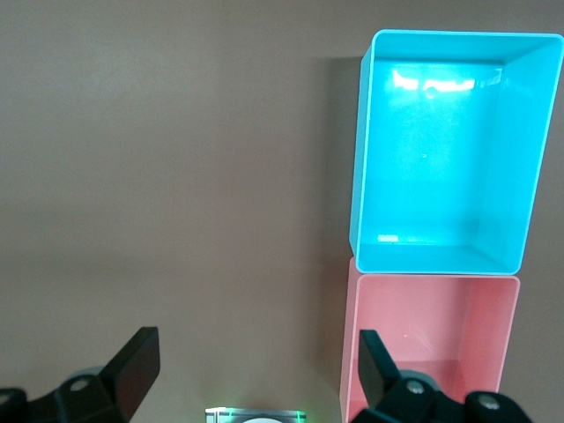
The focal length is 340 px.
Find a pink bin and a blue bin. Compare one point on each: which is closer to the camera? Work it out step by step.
Pink bin: at (443, 326), depth ≈ 61.7 cm
Blue bin: at (455, 105), depth ≈ 52.8 cm
Compare the depths: 52.8 < 61.7
Answer: blue bin
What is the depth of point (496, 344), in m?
0.53
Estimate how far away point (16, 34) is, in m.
0.50
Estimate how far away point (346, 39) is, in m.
0.50
